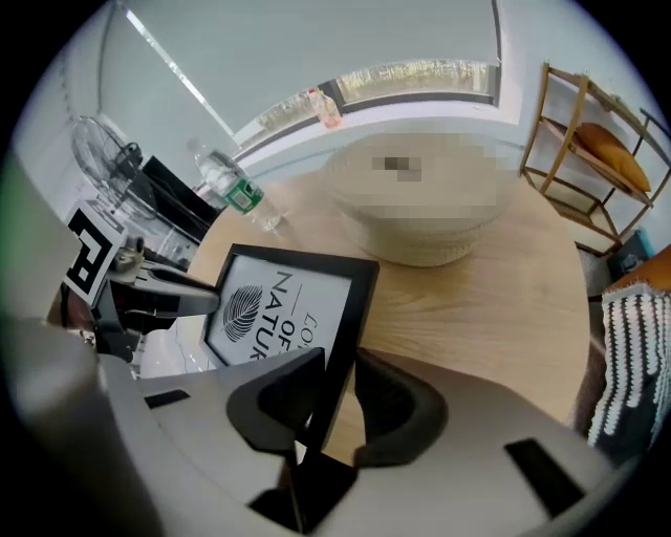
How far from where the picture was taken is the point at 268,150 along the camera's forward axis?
1.08 metres

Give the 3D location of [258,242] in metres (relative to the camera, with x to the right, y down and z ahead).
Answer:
(-0.174, -0.062, 0.338)

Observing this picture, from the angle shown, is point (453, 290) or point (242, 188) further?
point (242, 188)

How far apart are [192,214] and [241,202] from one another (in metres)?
2.18

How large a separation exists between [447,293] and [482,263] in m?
0.06

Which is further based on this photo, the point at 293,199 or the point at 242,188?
the point at 293,199

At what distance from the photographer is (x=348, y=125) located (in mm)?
707

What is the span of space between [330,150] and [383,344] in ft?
3.62

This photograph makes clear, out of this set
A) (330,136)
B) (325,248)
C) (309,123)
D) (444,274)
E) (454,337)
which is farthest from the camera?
(309,123)

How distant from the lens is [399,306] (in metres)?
0.18

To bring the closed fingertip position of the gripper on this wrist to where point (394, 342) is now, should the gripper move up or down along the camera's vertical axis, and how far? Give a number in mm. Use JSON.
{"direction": "down", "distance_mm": 29}

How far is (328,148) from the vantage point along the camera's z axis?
33.93 inches

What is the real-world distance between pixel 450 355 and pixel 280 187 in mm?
518

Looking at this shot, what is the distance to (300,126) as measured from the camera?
1030mm

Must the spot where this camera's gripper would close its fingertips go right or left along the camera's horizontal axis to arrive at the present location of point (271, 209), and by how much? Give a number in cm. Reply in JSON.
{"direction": "left", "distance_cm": 13.0}

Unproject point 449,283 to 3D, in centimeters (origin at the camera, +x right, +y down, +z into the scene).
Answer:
(13.6, 1.6, 16.7)

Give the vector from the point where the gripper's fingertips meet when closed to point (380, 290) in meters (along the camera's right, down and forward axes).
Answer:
(0.064, -0.028, 0.091)

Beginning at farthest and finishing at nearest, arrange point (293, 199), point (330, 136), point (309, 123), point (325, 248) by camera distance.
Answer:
point (309, 123) > point (330, 136) > point (293, 199) > point (325, 248)

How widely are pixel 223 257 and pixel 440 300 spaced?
49.5 cm

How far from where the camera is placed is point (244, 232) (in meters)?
0.39

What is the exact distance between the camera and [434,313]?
16.2 cm

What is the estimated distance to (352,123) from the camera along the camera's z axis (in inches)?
27.64

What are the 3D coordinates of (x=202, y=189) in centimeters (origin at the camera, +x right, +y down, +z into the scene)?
(-195.7, -119.8, 180.6)

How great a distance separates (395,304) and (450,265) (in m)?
0.09

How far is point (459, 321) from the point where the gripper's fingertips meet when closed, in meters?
0.15

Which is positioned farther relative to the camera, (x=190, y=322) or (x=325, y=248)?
(x=190, y=322)

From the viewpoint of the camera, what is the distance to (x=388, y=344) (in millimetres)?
168
